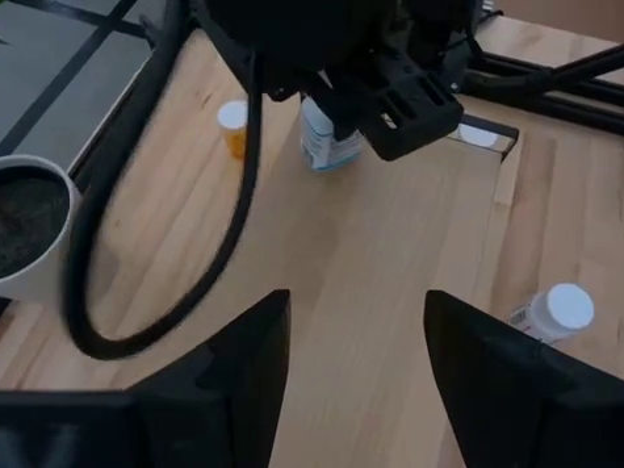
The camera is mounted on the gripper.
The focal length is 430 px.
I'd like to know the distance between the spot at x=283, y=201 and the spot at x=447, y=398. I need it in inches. 11.5 in
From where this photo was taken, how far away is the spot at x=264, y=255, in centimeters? 34.9 cm
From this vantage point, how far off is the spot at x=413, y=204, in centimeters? 36.9 cm
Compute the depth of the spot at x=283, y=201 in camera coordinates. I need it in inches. 14.6 in
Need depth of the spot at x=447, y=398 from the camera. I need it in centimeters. 9.2 cm
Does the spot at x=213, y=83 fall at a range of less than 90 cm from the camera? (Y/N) Y
